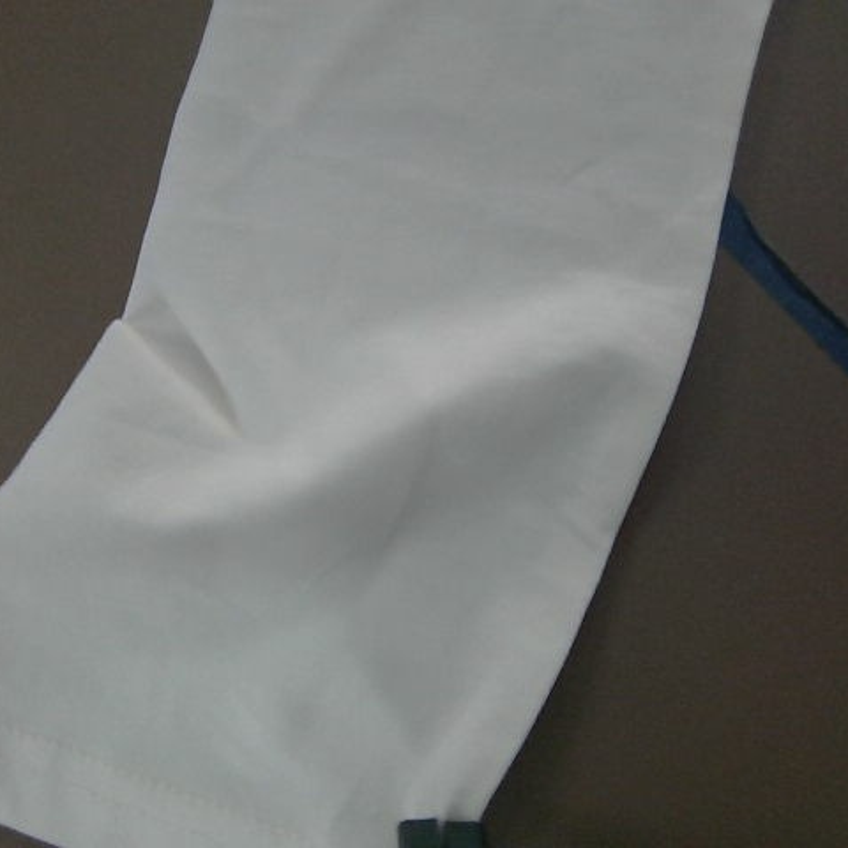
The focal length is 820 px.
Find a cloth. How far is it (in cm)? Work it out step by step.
Pixel: (287, 564)
Edges: (127, 308), (622, 512)
Size in pixels = √((622 - 127)² + (512 - 308)²) = 535 px
True size ≈ 11.9 cm
Depth = focal length × true size / size in pixels = 820 × 11.9 / 535 = 18.2 cm
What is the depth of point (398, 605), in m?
0.166
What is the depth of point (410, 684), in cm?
16.1
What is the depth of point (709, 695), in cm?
16.0
